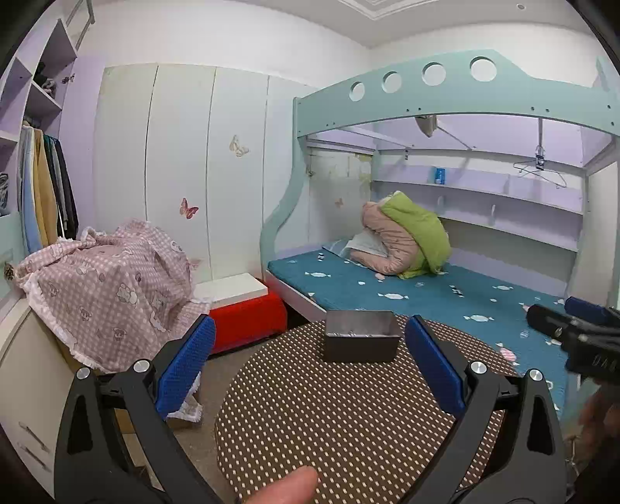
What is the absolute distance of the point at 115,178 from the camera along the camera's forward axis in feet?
3.221

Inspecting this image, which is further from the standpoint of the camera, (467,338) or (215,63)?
(215,63)

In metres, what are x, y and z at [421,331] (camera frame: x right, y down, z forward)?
(0.049, 0.036, 0.093)

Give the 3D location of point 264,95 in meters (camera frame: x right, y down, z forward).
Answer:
(-0.324, -1.081, 1.394)

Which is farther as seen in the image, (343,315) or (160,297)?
(160,297)

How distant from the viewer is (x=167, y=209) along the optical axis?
124.1 cm

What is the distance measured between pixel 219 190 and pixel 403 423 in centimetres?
149.9

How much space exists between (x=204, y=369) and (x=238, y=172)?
125.9 centimetres

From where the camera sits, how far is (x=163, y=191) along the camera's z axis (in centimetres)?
120.0

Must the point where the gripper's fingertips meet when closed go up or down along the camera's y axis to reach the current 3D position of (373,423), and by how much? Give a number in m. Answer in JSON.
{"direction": "down", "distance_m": 0.228}

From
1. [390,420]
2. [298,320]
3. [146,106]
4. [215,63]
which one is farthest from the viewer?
[298,320]

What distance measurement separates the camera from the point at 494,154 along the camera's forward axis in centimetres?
125.7

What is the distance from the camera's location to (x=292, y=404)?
32.1 cm

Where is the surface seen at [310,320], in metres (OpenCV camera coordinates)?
(0.004, 0.399, 1.305)

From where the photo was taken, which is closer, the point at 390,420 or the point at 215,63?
the point at 390,420

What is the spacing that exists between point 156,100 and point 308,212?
1390 millimetres

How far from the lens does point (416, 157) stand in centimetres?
180.8

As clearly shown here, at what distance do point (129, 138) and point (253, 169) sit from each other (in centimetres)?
86.9

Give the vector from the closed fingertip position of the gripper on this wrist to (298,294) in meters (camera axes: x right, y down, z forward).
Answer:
(-0.071, 0.227, 1.249)

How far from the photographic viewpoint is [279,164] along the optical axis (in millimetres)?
1617

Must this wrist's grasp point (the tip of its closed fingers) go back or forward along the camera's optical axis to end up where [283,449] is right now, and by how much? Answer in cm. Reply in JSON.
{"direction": "forward", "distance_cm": 10.7}

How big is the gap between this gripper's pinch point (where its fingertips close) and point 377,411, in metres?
0.298

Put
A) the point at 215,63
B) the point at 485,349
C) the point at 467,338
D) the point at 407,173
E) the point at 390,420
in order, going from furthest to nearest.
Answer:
the point at 407,173
the point at 215,63
the point at 467,338
the point at 485,349
the point at 390,420

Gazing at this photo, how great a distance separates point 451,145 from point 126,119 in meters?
2.280

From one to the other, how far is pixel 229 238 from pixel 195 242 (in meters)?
0.239

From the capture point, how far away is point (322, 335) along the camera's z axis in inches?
19.99

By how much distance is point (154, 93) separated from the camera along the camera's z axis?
96.6cm
